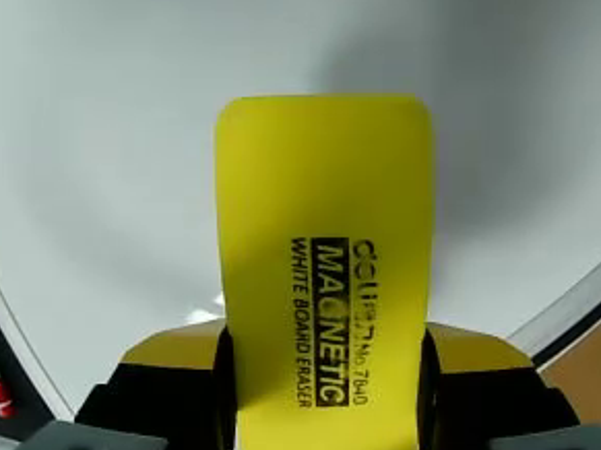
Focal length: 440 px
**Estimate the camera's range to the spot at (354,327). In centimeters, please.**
about 10 centimeters

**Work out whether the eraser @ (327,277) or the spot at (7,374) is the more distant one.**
the spot at (7,374)

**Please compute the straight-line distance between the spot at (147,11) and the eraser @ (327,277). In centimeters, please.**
about 17 centimeters

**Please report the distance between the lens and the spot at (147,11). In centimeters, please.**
about 19 centimeters

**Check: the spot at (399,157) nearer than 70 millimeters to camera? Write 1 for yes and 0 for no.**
0

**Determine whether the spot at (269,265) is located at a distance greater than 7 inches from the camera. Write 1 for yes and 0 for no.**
0

